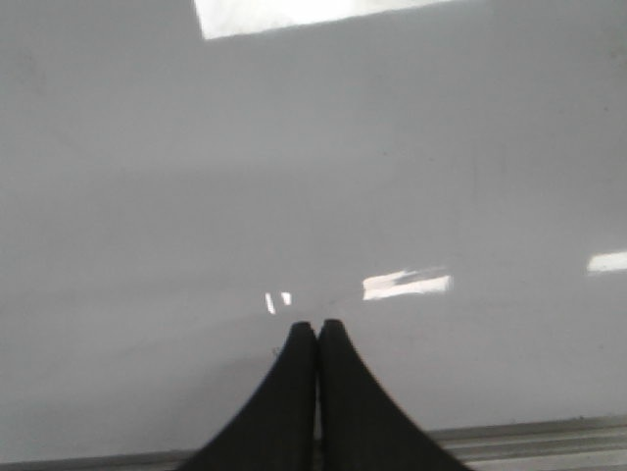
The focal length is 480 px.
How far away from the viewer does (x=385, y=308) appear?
0.149 meters

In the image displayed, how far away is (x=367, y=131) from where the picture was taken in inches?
5.94

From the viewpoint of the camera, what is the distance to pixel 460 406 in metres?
0.145

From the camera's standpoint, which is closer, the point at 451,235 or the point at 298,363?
the point at 298,363

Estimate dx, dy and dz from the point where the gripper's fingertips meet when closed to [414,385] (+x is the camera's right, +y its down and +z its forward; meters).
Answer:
(0.029, 0.017, 0.031)

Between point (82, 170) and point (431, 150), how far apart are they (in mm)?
110

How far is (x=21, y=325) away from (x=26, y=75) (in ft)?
0.257

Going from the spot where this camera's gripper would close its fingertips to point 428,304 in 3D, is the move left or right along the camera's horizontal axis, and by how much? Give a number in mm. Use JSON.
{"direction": "right", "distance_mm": 34}

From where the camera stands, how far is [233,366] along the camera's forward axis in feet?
0.489

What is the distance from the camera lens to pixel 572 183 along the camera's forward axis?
150 mm

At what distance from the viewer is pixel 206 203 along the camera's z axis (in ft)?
0.495

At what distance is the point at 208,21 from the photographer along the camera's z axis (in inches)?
5.99

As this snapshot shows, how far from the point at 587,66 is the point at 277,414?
0.142 meters

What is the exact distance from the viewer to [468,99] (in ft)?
0.494

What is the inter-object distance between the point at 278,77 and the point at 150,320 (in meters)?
0.086

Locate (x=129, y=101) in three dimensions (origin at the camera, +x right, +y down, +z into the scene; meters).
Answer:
(-0.059, -0.039, 0.152)

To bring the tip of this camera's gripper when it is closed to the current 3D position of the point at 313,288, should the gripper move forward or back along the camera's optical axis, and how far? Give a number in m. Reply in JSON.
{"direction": "forward", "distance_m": 0.033}

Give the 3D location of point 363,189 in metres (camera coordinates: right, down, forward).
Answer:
(0.015, -0.011, 0.150)

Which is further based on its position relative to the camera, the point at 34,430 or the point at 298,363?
the point at 34,430

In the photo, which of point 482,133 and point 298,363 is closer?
point 298,363

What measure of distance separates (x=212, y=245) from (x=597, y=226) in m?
0.120

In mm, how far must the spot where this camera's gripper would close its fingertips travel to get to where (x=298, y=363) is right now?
27

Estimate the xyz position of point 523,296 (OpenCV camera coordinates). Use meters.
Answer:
(0.064, 0.022, 0.149)

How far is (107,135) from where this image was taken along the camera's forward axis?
5.98 inches
